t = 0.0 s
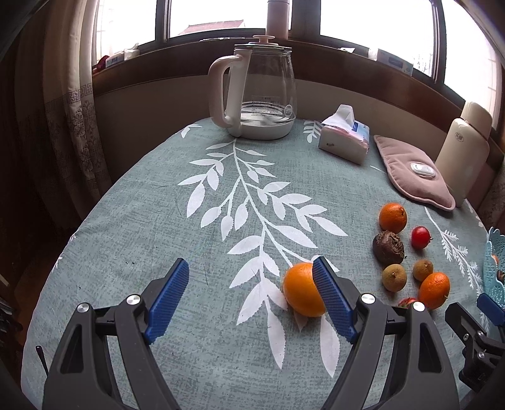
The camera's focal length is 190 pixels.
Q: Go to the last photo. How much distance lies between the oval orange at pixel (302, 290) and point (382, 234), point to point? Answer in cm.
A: 12.2
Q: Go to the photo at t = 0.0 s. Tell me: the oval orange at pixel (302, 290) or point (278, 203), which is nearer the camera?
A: oval orange at pixel (302, 290)
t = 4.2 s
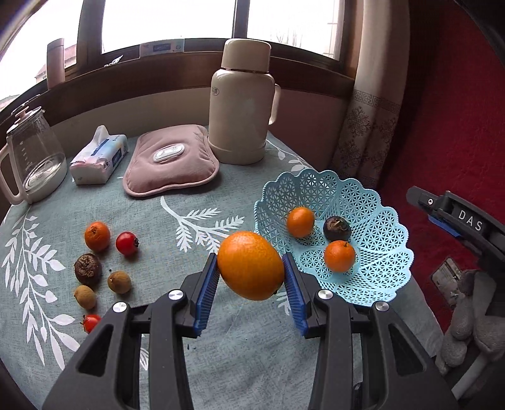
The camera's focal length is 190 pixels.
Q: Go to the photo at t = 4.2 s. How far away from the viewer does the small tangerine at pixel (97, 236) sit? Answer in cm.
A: 18.5
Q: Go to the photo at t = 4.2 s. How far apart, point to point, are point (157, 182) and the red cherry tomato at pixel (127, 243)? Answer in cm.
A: 11.7
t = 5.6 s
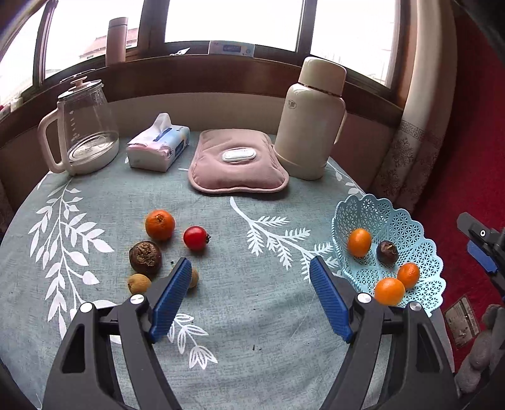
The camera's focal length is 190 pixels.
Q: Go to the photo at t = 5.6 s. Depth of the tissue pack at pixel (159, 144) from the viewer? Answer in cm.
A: 31.9
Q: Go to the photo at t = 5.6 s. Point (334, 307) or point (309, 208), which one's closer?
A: point (334, 307)
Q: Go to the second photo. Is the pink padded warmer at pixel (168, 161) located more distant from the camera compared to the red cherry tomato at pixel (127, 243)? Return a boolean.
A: true
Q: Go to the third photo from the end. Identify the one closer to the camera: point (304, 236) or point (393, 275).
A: point (393, 275)
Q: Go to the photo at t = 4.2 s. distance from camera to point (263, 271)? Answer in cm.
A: 9.9
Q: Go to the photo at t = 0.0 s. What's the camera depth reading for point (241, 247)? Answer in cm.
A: 18.1
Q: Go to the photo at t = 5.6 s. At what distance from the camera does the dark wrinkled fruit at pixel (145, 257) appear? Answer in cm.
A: 18.6
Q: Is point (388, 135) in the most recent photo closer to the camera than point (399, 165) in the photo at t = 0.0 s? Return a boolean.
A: false
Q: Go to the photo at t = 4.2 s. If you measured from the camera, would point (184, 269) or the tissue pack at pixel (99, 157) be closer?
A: point (184, 269)
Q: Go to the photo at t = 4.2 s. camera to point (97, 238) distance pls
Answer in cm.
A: 18.5
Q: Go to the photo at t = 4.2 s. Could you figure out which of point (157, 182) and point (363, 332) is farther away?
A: point (157, 182)
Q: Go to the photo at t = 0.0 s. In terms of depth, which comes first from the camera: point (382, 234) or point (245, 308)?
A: point (245, 308)
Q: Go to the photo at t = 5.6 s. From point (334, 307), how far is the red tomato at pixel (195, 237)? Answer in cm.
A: 17.6
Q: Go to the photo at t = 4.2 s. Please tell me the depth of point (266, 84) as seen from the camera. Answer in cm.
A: 29.4
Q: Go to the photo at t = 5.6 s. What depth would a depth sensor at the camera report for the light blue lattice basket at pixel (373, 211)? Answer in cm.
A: 28.2
